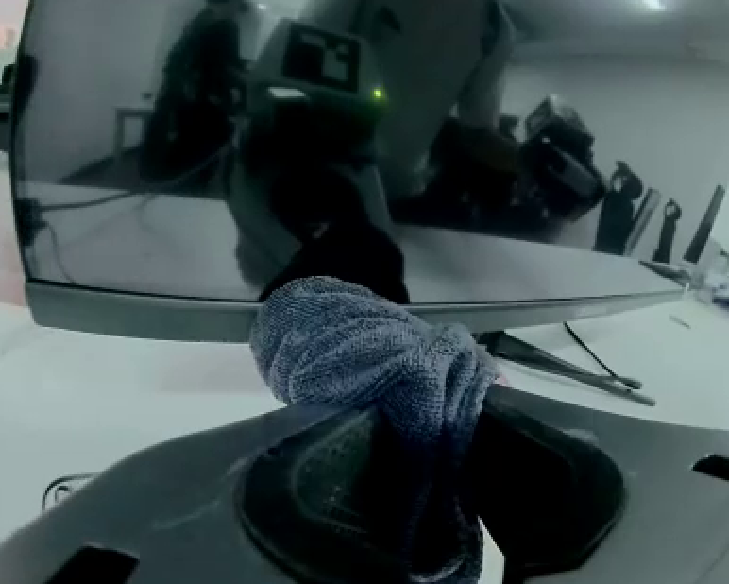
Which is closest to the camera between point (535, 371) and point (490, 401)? point (490, 401)
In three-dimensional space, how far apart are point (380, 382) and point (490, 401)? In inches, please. 1.3
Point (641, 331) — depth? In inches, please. 15.3
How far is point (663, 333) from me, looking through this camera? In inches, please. 15.4
